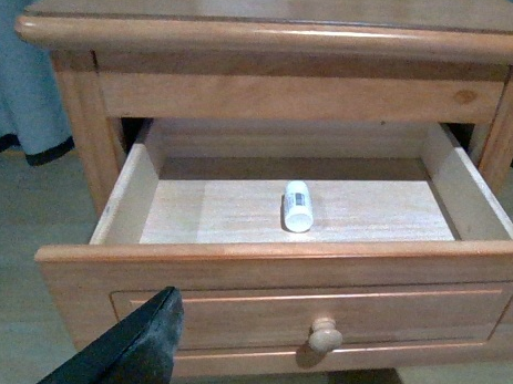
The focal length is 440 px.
**Question:** Please report the distance between the fingertips and the drawer at (412,257).
(A) 40.5 centimeters
(B) 81.2 centimeters
(C) 20.2 centimeters
**Answer:** C

**Question:** Sideways move to line up with the knob at (326,339), please. In centimeters, please.
**Answer:** Left 0.2 centimeters.

**Question:** Advance the TCP 32 centimeters along its approach direction: would it remain short of the knob at (326,339)?
(A) No
(B) Yes
**Answer:** A

